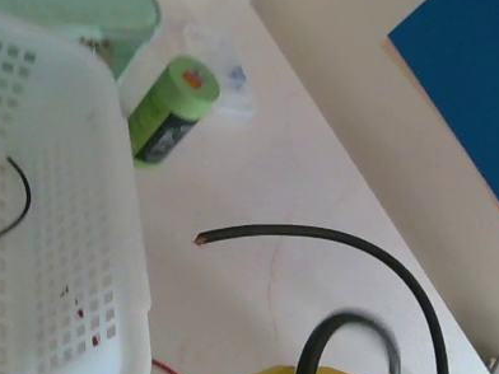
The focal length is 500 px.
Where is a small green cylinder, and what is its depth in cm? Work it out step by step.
Pixel: (183, 93)
Opposite edges: (146, 95), (190, 128)
Size in pixels = sqrt((190 - 146)^2 + (128 - 95)^2) = 55 px
True size ≈ 4.5 cm
Depth = focal length * true size / size in pixels = 500 * 4.5 / 55 = 40.9 cm
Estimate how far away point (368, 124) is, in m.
0.784
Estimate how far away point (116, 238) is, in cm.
30.2
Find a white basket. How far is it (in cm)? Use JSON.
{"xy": [17, 336], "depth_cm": 32.4}
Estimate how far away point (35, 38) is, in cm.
33.3
